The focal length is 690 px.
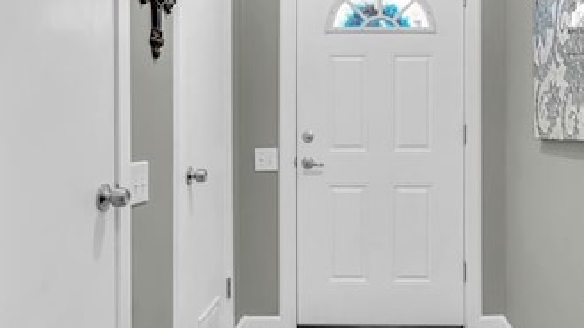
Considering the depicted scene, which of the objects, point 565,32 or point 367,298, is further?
point 367,298

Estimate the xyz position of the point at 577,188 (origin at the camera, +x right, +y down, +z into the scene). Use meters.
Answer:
(0.94, 0.08, 2.21)

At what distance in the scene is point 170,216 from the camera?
2.42m

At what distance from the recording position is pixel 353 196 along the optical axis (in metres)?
3.67

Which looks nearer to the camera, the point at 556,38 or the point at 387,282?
the point at 556,38

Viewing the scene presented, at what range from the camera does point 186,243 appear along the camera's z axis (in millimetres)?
2666

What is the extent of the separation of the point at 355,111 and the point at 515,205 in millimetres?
960

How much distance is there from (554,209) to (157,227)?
1421 mm

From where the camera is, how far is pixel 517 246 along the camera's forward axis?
3205 mm

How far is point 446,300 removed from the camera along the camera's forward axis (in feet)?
11.9

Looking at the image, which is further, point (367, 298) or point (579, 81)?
point (367, 298)

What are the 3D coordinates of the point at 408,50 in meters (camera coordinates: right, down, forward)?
(0.61, -0.59, 3.57)

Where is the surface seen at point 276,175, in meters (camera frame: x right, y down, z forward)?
(-0.07, 0.06, 3.69)

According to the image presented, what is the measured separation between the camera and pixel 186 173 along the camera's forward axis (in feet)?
8.69

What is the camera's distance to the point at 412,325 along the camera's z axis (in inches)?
145

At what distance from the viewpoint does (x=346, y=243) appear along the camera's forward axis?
3692 millimetres

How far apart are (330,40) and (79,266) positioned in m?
2.25

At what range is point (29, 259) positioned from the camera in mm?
1455

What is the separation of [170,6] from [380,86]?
5.10ft

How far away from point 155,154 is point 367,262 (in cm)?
174

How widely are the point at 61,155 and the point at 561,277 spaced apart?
5.73 ft
